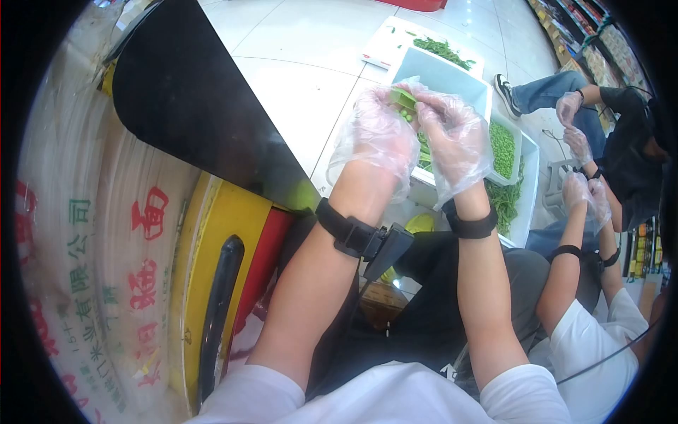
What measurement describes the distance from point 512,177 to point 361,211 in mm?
768

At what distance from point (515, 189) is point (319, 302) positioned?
0.919 metres

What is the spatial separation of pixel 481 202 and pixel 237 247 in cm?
24.9

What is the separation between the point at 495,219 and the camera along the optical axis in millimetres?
218

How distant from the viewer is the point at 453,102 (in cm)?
19.0

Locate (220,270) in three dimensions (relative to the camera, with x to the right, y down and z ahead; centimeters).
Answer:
(-9.8, 4.5, 14.6)

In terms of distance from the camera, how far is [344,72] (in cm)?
84.0

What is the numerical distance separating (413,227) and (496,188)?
394mm

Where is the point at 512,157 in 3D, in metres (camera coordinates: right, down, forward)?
(0.674, -0.225, 0.666)

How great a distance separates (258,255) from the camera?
23.9 centimetres

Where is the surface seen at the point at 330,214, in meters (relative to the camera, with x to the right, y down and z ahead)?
(-0.016, 0.002, 0.219)

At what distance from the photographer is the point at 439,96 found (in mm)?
199

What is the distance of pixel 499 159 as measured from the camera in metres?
0.666

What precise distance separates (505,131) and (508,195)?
0.929 feet

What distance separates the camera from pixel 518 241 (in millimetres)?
655

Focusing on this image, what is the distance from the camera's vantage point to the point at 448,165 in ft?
0.682

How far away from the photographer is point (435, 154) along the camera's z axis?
0.217m

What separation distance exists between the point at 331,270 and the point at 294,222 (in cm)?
11.5
